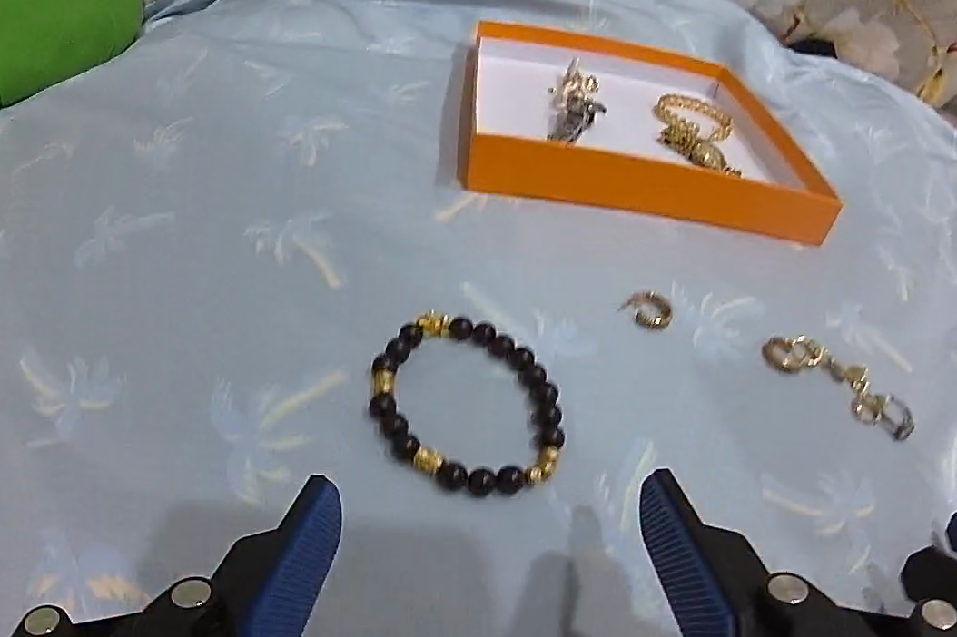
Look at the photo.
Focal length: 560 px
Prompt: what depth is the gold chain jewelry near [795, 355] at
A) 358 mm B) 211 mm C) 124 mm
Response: B

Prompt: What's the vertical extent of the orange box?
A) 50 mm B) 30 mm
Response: B

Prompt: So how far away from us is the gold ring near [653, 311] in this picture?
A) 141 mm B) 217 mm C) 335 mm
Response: B

